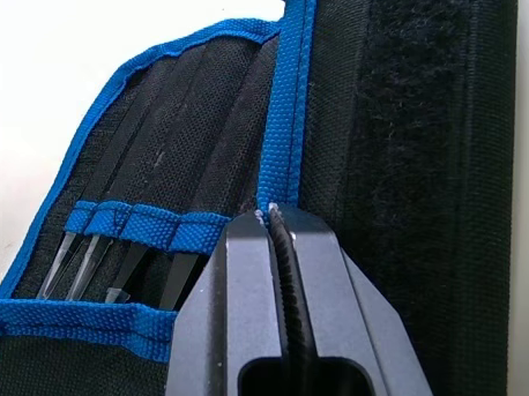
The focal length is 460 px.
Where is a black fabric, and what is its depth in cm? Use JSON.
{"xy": [407, 166], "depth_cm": 9.7}
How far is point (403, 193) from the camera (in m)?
0.10
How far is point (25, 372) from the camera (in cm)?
11.7
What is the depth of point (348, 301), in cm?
6.6
